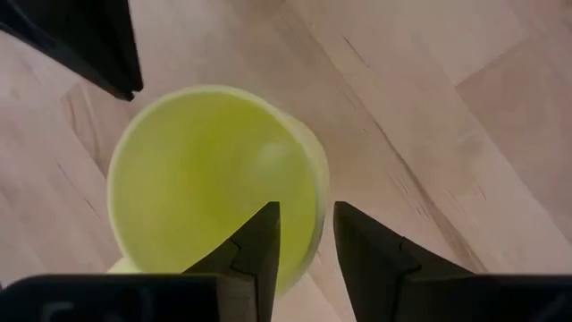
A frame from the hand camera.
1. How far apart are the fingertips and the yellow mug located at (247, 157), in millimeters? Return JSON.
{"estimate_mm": 82}
